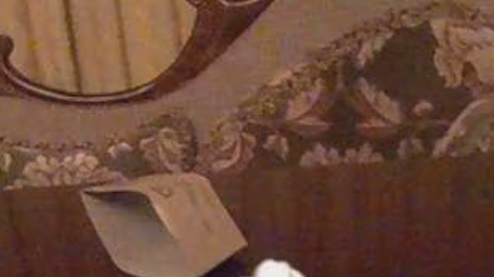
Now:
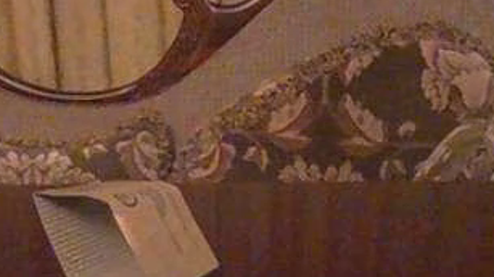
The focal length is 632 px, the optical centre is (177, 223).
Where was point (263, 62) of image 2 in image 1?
[277, 51]
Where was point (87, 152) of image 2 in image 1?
[113, 151]
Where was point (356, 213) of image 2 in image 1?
[369, 191]
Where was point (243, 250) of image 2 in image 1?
[268, 229]
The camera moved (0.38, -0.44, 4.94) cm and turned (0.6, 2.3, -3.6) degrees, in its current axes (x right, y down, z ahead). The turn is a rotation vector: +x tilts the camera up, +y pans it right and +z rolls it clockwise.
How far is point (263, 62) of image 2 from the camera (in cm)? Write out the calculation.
Same point in image 1: (277, 51)
Lens distortion: small
Without the rotation = (277, 51) rotated by (-0.6, -2.3, 3.6) degrees = (261, 65)
Shift in y = 65 − 62 = 3 px, too small to triangulate
Depth by eye ≈ 156.4 cm
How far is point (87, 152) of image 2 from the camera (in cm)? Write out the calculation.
Same point in image 1: (113, 151)
Lens distortion: small
Without the rotation = (113, 151) rotated by (-0.6, -2.3, 3.6) degrees = (92, 153)
Shift in x = 92 − 87 = 5 px, too small to triangulate
Depth by eye ≈ 150.0 cm
